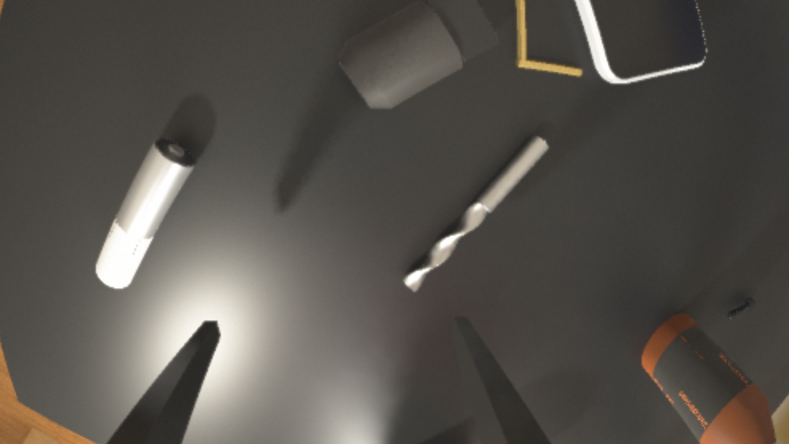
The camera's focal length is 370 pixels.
The bolt at pixel (744, 306): nearer than 0.49 m to the end effector's fingertips? Yes.
Of the drill bit at pixel (482, 207) and the bottle at pixel (716, 399), which is nearer to your fingertips? Use a full sentence. Of the bottle at pixel (716, 399) and the drill bit at pixel (482, 207), the fingertips are closer to the drill bit.
Straight-line distance, gripper fingertips to the battery at pixel (143, 210)? Use a full sentence. The distance from the fingertips to the battery at pixel (143, 210) is 0.082 m.
